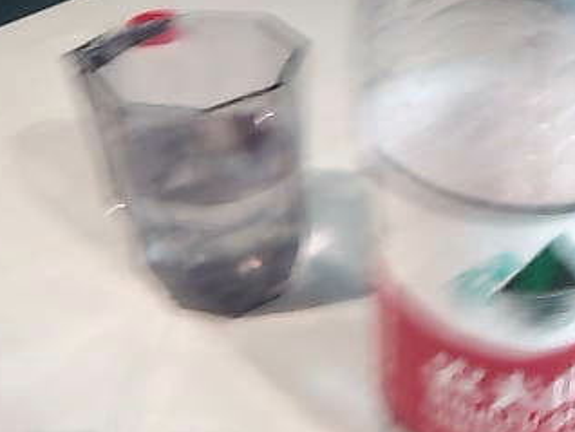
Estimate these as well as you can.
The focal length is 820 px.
distance camera to the point at column 35, row 170: 43 cm
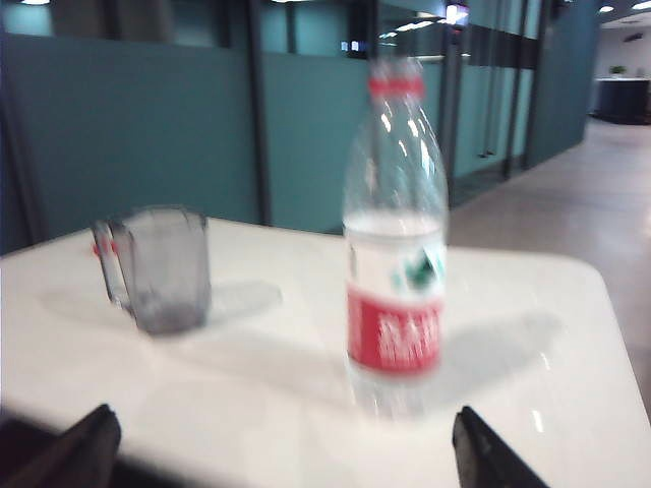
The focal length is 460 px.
distance camera to the point at column 483, row 402: 34 cm
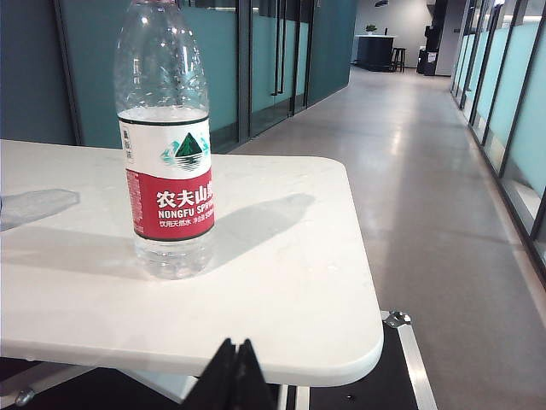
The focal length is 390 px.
distance camera to the point at column 182, row 354: 24 cm
